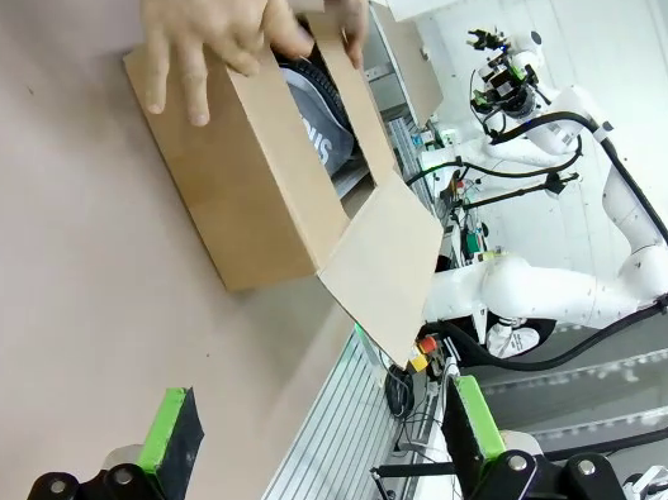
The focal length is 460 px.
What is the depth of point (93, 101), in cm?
35.0
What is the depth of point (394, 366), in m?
1.126
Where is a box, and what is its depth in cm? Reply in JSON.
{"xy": [257, 194], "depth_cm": 38.6}
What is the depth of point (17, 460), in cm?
23.6
